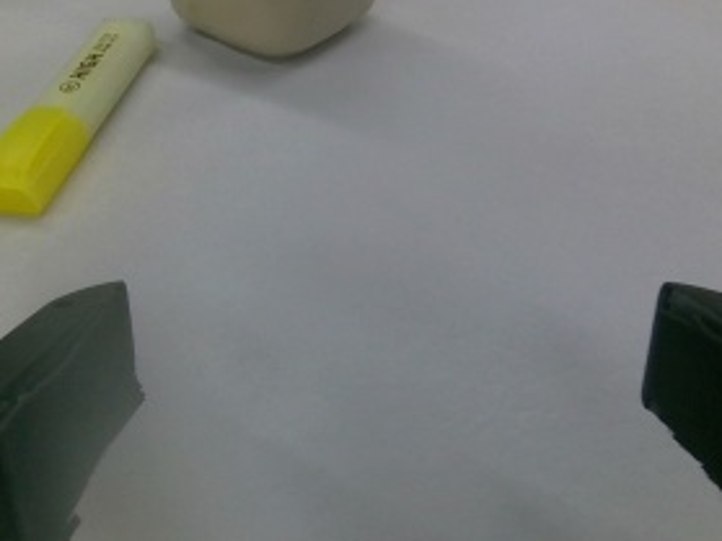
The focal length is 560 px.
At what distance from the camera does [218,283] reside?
0.526 ft

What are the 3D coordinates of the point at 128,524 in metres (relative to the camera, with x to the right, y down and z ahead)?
(-0.048, 0.053, 0.115)

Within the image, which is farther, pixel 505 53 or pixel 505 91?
pixel 505 53

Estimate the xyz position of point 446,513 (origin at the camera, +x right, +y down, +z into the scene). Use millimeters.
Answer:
(18, 52, 120)

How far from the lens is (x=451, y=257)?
172 millimetres

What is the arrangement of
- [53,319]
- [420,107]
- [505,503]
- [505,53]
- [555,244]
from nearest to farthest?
[53,319] < [505,503] < [555,244] < [420,107] < [505,53]

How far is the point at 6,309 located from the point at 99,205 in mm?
45

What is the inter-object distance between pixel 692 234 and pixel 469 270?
7.7 cm

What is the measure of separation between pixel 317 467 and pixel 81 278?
0.09 meters

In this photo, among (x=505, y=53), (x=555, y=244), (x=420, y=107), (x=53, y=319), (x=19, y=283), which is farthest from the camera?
(x=505, y=53)

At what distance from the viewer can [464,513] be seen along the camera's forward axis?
0.395ft

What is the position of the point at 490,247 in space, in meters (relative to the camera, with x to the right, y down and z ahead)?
(0.040, -0.007, 0.176)

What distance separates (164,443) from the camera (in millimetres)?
127

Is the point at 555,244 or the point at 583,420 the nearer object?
the point at 583,420

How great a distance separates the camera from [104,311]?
0.250ft

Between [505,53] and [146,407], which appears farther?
[505,53]

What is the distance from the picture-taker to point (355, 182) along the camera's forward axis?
7.64 inches

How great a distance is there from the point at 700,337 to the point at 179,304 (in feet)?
0.40

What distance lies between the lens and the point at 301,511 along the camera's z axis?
119 millimetres

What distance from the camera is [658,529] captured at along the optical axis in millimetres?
120

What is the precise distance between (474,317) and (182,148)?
0.12 meters

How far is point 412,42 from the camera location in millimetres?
267

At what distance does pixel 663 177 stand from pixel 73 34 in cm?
26.1
